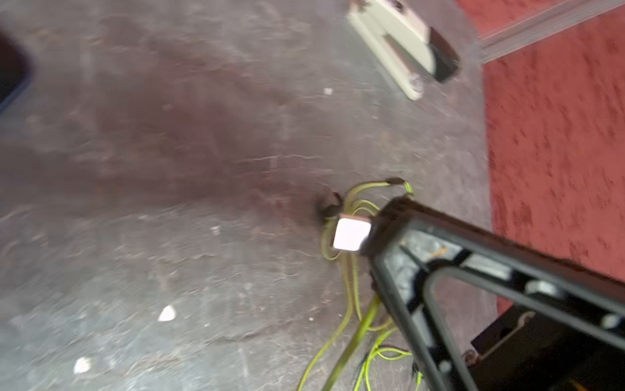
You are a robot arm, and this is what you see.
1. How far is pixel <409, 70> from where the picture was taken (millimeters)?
445
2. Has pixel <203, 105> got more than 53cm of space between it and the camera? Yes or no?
no
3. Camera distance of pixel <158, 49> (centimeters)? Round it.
21
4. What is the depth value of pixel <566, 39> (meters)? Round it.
0.69
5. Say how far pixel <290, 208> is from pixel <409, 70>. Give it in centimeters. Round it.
27
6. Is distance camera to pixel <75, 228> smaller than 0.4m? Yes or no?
yes
